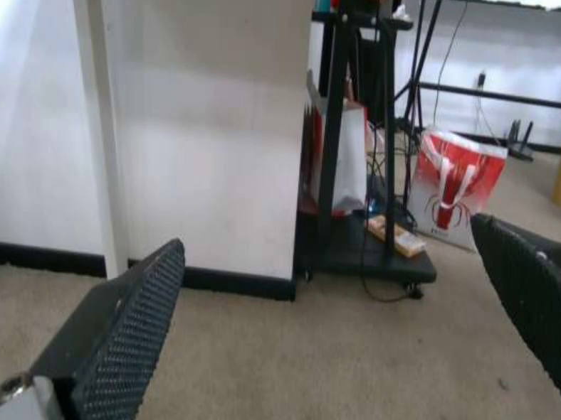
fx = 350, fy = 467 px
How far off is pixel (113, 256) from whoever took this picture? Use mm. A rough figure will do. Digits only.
829

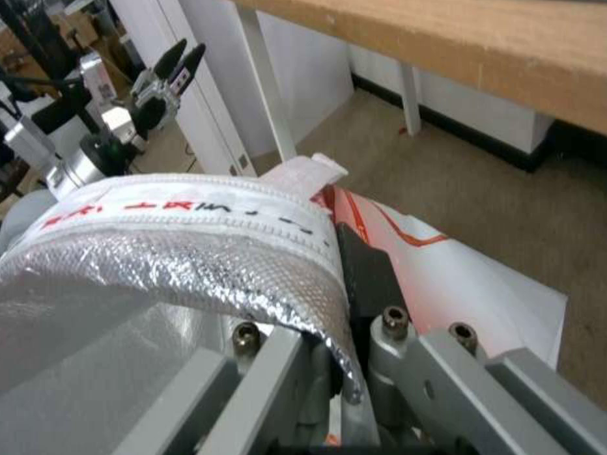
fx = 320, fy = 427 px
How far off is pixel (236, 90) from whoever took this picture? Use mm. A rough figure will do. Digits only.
1381

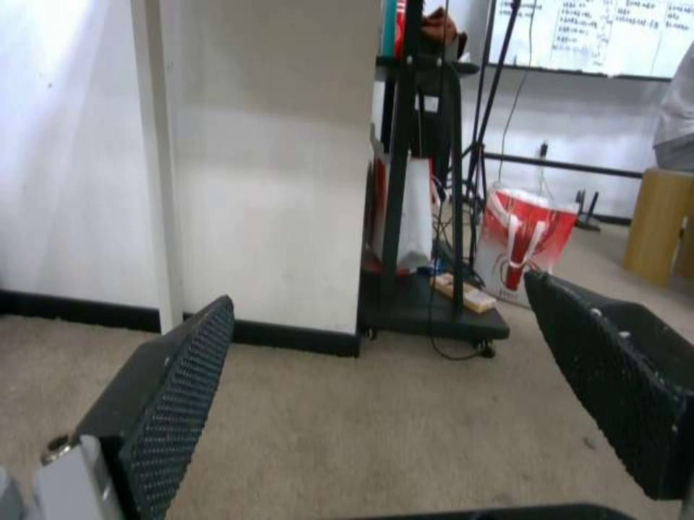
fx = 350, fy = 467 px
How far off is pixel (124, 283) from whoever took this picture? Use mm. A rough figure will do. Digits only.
866

